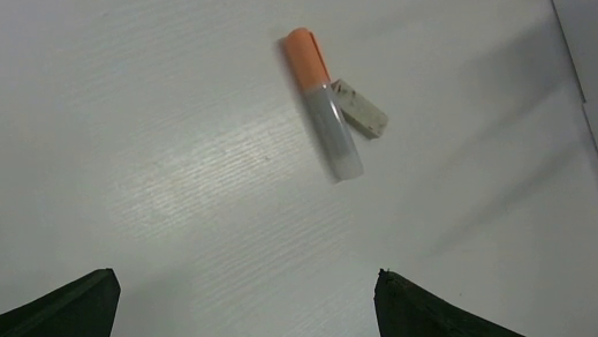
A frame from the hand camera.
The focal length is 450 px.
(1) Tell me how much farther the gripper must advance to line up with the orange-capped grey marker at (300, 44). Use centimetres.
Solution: Approx. 23.0 centimetres.
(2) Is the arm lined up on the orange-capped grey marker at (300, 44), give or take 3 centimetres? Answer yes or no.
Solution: No.
